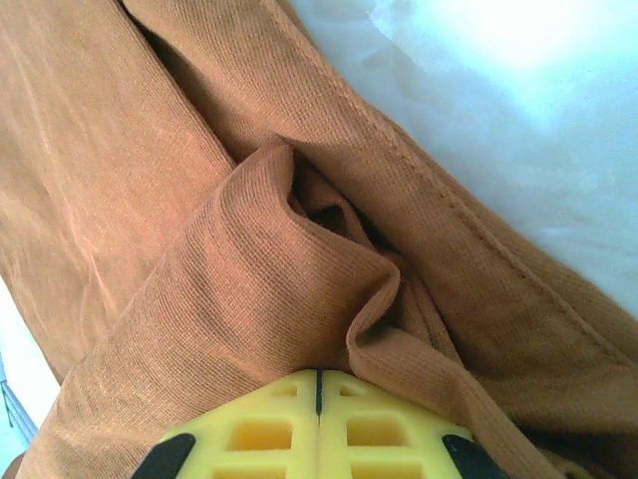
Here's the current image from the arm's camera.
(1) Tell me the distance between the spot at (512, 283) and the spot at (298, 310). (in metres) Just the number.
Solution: 0.043
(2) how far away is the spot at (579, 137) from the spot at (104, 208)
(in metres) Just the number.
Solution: 0.145
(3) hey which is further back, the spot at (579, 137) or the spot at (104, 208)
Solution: spot at (104, 208)
